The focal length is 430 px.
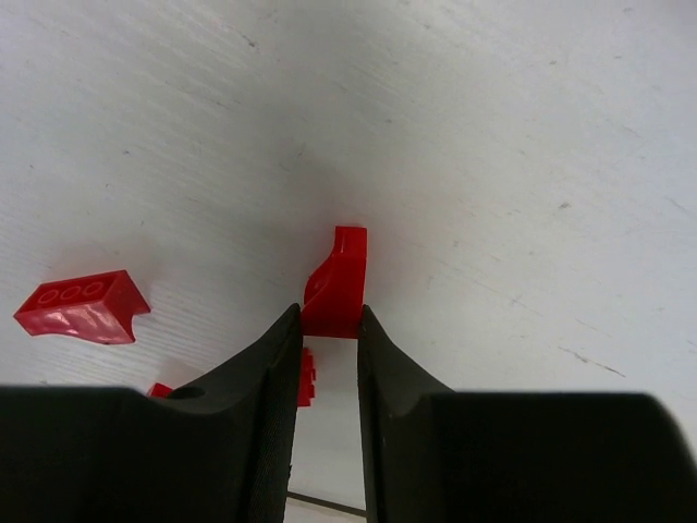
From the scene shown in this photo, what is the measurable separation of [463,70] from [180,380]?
0.154 metres

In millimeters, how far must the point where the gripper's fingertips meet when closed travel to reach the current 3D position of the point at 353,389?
47

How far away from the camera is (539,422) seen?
33mm

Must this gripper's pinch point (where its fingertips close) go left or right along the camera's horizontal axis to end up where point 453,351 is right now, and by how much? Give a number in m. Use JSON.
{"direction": "right", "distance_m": 0.047}

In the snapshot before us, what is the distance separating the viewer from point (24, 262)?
0.138 m

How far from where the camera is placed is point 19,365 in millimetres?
169

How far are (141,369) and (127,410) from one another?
152 mm

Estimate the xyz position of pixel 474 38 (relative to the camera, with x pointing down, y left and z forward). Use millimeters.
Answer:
(-55, -30, 101)

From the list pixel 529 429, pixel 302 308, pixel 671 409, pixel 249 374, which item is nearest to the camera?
pixel 529 429

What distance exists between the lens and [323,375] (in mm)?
174

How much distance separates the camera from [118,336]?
0.138 m

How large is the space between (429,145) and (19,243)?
5.14 inches

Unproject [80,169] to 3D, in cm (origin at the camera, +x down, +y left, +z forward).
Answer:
(-2.8, 7.6, 11.9)

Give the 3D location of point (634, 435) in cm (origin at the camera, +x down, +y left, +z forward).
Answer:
(1.3, -2.2, 3.2)

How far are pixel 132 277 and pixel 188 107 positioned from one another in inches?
2.51

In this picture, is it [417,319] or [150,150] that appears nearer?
[150,150]

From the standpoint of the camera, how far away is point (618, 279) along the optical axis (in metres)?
0.146

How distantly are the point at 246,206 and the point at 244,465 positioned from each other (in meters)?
0.082

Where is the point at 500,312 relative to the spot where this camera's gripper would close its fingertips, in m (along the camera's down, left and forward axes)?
(-0.001, -0.061, 0.005)

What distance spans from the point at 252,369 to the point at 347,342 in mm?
77

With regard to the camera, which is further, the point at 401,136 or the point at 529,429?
the point at 401,136

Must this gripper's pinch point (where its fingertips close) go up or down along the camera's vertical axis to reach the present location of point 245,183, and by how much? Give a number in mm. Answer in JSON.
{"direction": "up", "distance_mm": 41}

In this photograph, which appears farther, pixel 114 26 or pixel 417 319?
pixel 417 319

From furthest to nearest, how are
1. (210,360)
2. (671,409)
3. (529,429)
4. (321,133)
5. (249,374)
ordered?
(671,409), (210,360), (321,133), (249,374), (529,429)

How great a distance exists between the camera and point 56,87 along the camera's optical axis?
106 mm

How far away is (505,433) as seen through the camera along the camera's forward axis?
0.106 ft

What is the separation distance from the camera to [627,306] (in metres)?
0.153
